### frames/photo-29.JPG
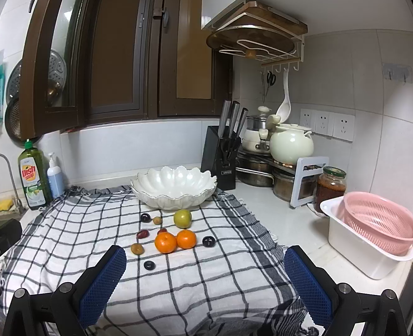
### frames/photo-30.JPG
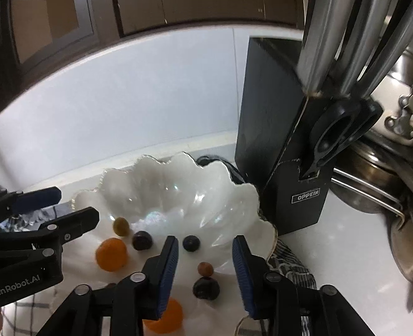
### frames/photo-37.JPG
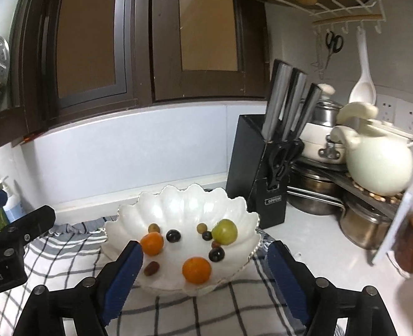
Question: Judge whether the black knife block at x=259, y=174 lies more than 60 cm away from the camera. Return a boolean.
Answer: False

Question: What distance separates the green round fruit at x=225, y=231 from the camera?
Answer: Around 33.2 cm

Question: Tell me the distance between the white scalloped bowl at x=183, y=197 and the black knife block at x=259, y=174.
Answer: Around 18.6 cm

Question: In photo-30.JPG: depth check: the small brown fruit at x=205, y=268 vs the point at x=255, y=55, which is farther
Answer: The small brown fruit at x=205, y=268

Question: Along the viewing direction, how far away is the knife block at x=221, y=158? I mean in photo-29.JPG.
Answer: Around 68.5 cm

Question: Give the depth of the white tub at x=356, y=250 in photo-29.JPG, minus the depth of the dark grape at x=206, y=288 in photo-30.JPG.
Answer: 12.3 cm

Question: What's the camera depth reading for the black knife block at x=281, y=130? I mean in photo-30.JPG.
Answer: Around 15.1 cm

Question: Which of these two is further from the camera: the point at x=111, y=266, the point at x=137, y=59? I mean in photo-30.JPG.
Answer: The point at x=137, y=59

